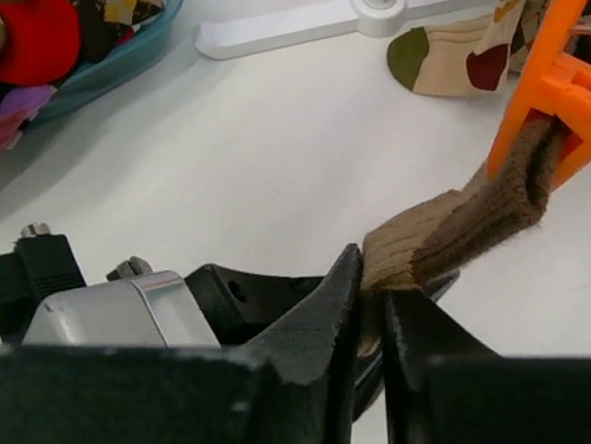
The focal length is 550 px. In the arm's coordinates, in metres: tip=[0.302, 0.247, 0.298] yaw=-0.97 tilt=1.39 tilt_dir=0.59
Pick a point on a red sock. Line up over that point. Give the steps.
Red sock: pixel (41, 49)
Going straight down, the gripper lands at: (346, 403)
Error right in the picture ≈ -0.231 m
Error up in the picture ≈ 0.219 m
Picture right, in the arm's axes = (cos(yaw), sin(yaw)) = (cos(-0.97), sin(-0.97)) = (0.565, -0.825)
Picture up, in the arm's axes = (-sin(yaw), cos(yaw)) = (0.825, 0.565)
Move = error right · picture right + error up · picture up = -0.231 · (0.565, -0.825) + 0.219 · (0.825, 0.565) = (0.050, 0.314) m
Goal = tip + move = (0.302, 0.247) + (0.050, 0.314) = (0.352, 0.561) m
Distance to move = √(0.050² + 0.314²) = 0.318 m
Already lined up (within 0.02 m)? 0.318 ≥ 0.02, so no
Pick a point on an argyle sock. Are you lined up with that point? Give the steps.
Argyle sock: pixel (458, 59)
Going straight down, the gripper lands at: (346, 403)
Error right in the picture ≈ 0.093 m
Error up in the picture ≈ 0.298 m
Picture right, in the arm's axes = (cos(yaw), sin(yaw)) = (cos(-0.97), sin(-0.97)) = (0.565, -0.825)
Picture up, in the arm's axes = (-sin(yaw), cos(yaw)) = (0.825, 0.565)
Move = error right · picture right + error up · picture up = 0.093 · (0.565, -0.825) + 0.298 · (0.825, 0.565) = (0.298, 0.092) m
Goal = tip + move = (0.302, 0.247) + (0.298, 0.092) = (0.600, 0.339) m
Distance to move = √(0.298² + 0.092²) = 0.312 m
Lined up (within 0.02 m)? 0.312 ≥ 0.02, so no
